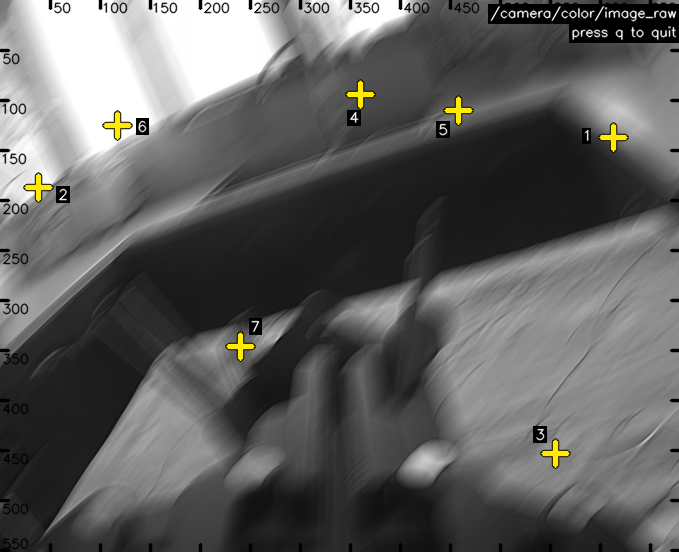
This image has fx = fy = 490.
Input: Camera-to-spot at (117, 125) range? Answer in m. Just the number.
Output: 2.13
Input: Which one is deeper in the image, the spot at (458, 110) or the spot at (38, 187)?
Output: spot at (38, 187)
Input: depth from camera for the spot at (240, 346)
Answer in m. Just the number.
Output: 0.37
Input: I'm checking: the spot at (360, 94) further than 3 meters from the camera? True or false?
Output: false
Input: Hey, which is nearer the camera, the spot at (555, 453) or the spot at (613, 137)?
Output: spot at (555, 453)
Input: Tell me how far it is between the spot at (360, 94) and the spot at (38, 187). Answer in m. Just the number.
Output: 1.55
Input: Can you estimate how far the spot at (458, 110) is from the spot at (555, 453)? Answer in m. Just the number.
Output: 1.17
